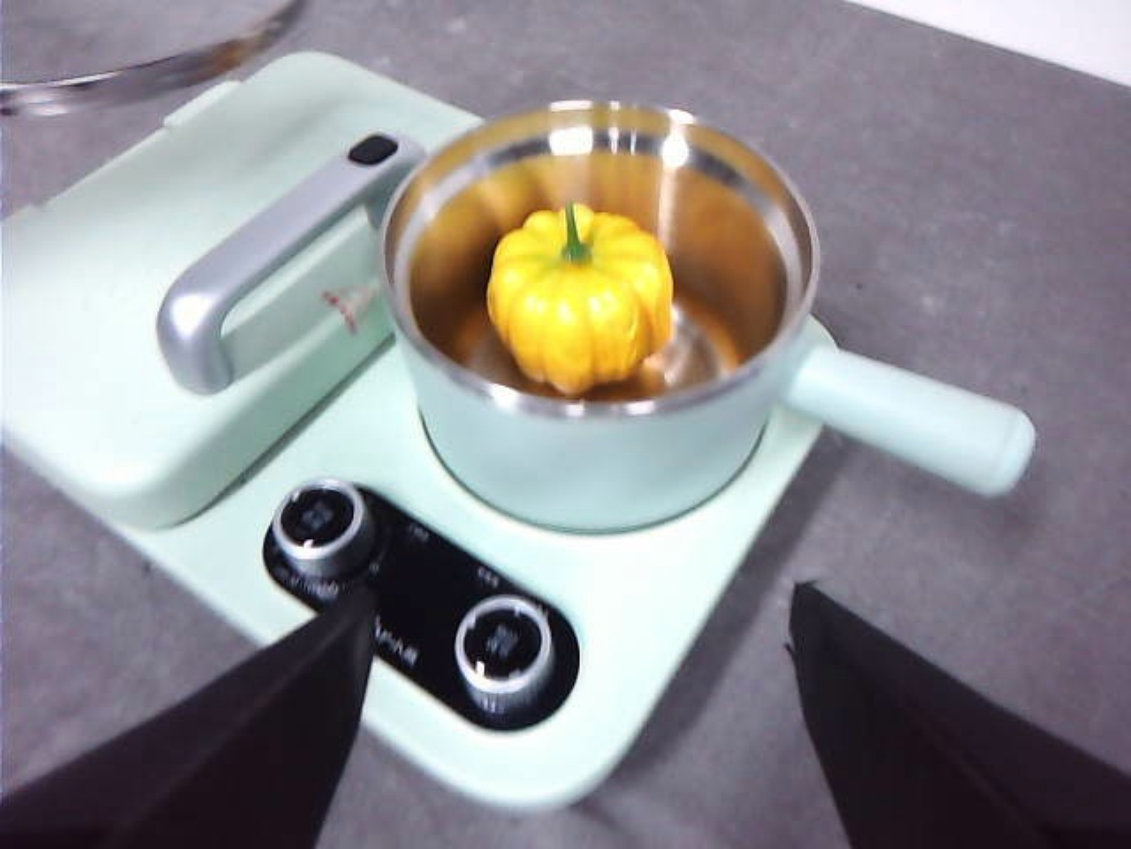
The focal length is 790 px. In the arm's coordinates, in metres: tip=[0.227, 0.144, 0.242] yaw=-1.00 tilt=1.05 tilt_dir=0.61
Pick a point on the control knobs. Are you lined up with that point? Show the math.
Control knobs: at (504, 644)
Going straight down, the gripper lands: below the image
Error right in the image ≈ -0.033 m
Error up in the image ≈ 0.057 m
Image right, in the arm's axes = (cos(yaw), sin(yaw)) = (cos(-1.00), sin(-1.00)) = (0.540, -0.841)
Image up, in the arm's axes = (-sin(yaw), cos(yaw)) = (0.841, 0.540)
Move = error right * image right + error up * image up = -0.033 * (0.540, -0.841) + 0.057 * (0.841, 0.540) = (0.030, 0.059) m
Goal = tip + move = (0.227, 0.144) + (0.030, 0.059) = (0.257, 0.203) m
Length of the move = sqrt(0.030^2 + 0.059^2) = 0.066 m
Lined up (within 0.02 m)? 0.066 >= 0.02, so no
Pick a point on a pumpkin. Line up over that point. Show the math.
Pumpkin: at (582, 298)
Going straight down, the gripper lands: below the image
Error right in the image ≈ -0.005 m
Error up in the image ≈ 0.184 m
Image right, in the arm's axes = (cos(yaw), sin(yaw)) = (cos(-1.00), sin(-1.00)) = (0.540, -0.841)
Image up, in the arm's axes = (-sin(yaw), cos(yaw)) = (0.841, 0.540)
Move = error right * image right + error up * image up = -0.005 * (0.540, -0.841) + 0.184 * (0.841, 0.540) = (0.152, 0.104) m
Goal = tip + move = (0.227, 0.144) + (0.152, 0.104) = (0.379, 0.248) m
Length of the move = sqrt(0.152^2 + 0.104^2) = 0.184 m
Lined up already (within 0.02 m)? 0.184 >= 0.02, so no
